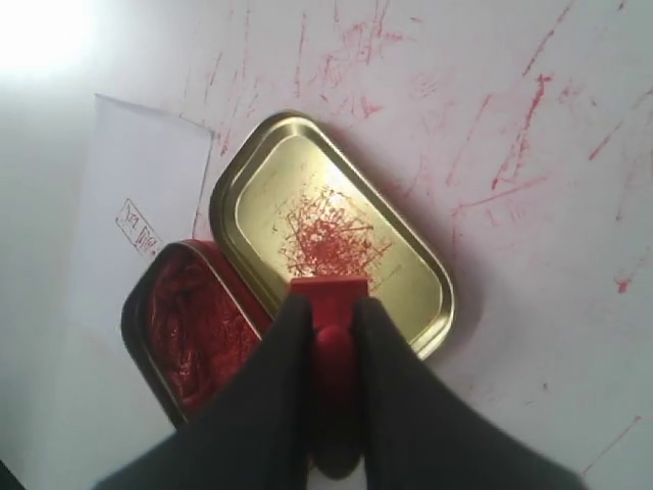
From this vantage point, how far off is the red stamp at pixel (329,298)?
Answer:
116 millimetres.
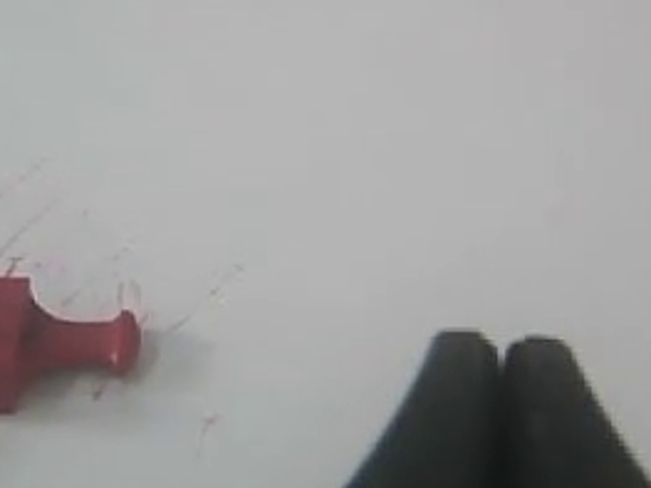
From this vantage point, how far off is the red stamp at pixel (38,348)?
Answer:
422 millimetres.
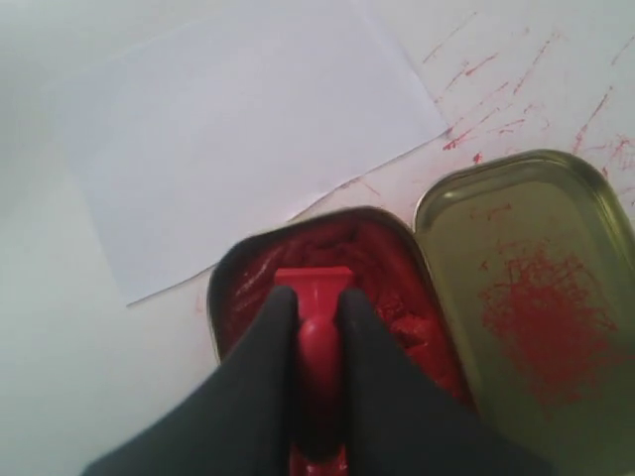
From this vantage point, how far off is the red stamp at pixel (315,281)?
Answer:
120 millimetres.
